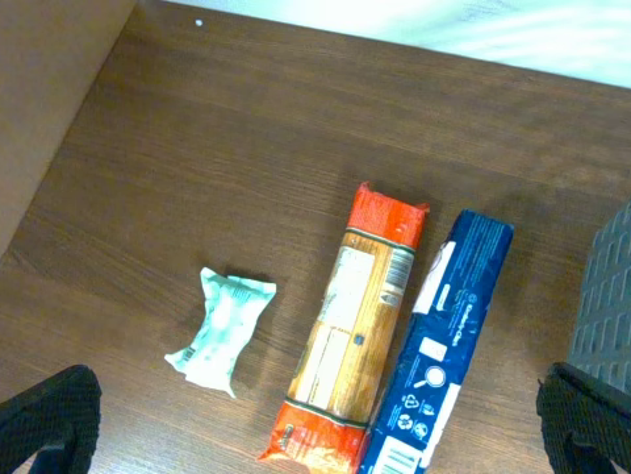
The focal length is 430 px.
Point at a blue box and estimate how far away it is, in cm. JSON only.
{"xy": [456, 291], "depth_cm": 39.0}
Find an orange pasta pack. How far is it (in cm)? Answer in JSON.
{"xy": [327, 406], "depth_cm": 40.6}
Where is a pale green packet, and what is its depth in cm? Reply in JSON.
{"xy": [237, 296], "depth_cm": 45.0}
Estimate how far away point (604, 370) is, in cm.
30.8
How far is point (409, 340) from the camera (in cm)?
38.7
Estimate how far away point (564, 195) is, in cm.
47.8
